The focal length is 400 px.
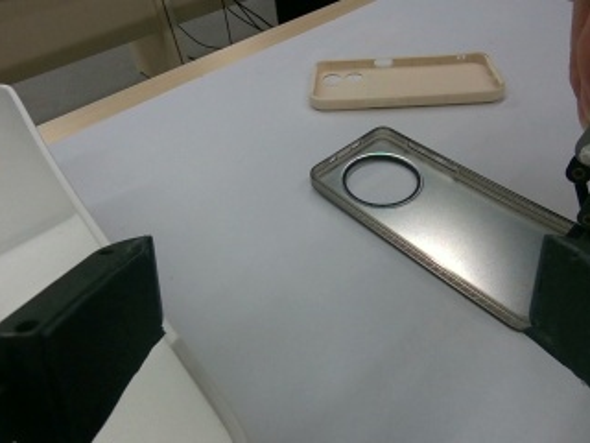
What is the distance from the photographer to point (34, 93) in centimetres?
212.5

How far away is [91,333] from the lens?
0.069 m

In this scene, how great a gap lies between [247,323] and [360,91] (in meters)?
0.253

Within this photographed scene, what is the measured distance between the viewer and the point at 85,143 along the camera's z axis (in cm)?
37.0

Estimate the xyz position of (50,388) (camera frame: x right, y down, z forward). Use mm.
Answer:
(-36, 25, 60)

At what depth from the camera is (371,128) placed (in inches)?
13.07

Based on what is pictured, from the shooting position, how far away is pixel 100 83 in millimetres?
2097

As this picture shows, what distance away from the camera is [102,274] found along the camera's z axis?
7.4 centimetres

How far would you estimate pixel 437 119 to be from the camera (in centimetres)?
33.0

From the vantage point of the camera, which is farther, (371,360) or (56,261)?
(56,261)

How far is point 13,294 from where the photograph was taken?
24.9 cm

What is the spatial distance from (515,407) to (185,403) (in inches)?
5.87

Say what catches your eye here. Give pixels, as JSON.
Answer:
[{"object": "clear case", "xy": [439, 216]}]

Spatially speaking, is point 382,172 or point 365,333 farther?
point 382,172

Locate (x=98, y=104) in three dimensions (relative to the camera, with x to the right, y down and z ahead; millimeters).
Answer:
(-229, -137, 477)

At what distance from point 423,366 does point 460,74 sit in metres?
0.295

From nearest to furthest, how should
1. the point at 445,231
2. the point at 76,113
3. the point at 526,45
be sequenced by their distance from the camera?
the point at 445,231, the point at 526,45, the point at 76,113

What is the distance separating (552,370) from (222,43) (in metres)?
2.285
